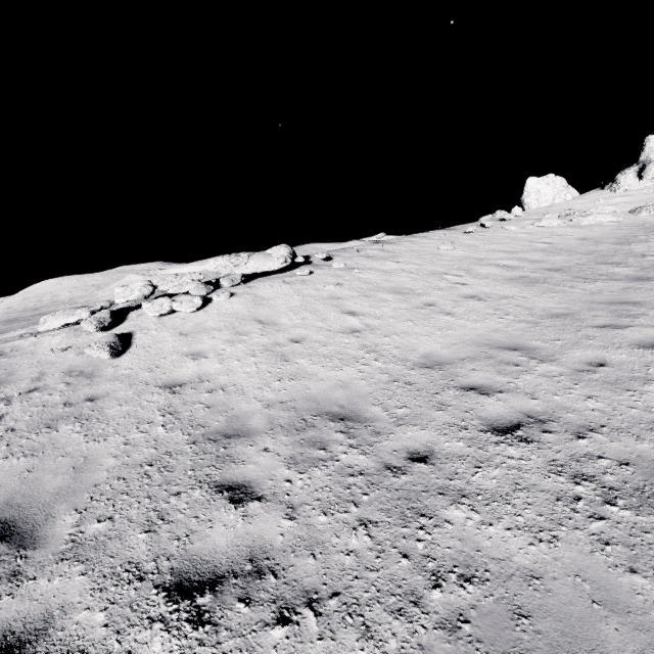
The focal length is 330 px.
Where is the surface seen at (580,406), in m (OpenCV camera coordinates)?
(3.79, 1.18, 4.88)

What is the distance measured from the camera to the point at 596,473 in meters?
3.72

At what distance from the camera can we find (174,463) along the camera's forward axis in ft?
14.6

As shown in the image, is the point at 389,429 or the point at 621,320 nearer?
the point at 389,429

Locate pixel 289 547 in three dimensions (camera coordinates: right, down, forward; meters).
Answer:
(-0.37, 2.17, 3.22)

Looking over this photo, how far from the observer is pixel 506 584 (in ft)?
9.11

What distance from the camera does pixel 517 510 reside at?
11.1ft

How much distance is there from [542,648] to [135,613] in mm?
3169

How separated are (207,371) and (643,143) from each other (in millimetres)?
27287

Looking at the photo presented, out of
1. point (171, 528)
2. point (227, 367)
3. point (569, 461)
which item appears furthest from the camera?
point (227, 367)

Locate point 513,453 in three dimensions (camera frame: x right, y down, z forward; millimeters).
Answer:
(2357, 1595, 4133)

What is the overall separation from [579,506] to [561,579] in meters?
0.94

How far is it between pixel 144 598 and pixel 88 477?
2119mm

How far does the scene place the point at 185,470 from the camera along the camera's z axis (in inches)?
169

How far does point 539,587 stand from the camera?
8.91ft

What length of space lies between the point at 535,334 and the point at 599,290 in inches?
164

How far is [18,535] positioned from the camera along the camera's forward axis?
350 centimetres

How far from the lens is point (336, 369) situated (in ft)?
21.8

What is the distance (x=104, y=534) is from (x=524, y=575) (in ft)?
13.5

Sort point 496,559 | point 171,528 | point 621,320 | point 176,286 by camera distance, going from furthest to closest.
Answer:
point 176,286
point 621,320
point 171,528
point 496,559

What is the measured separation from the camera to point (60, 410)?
5797 mm

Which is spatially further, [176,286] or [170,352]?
[176,286]

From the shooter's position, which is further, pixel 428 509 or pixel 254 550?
pixel 428 509
